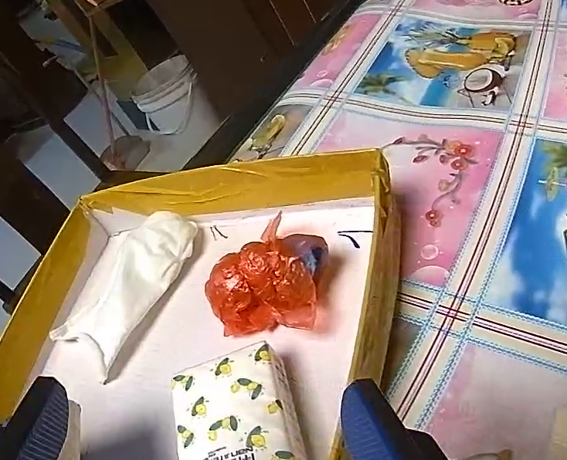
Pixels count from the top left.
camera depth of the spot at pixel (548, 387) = 175 millimetres.
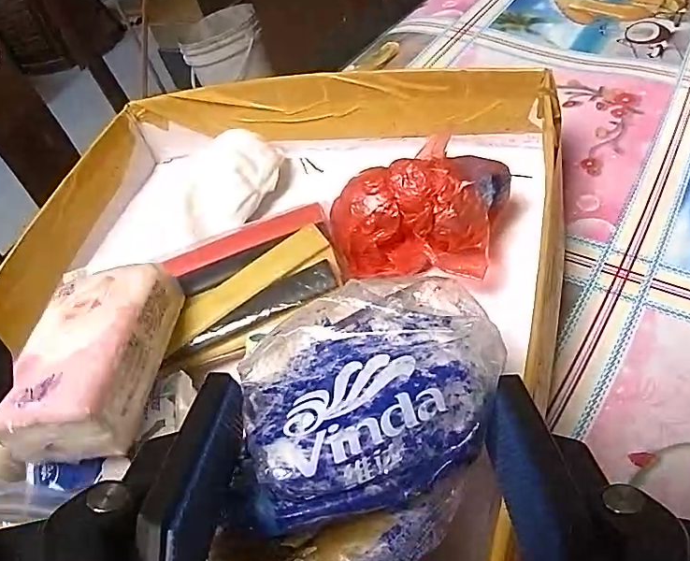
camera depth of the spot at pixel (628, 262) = 201 millimetres.
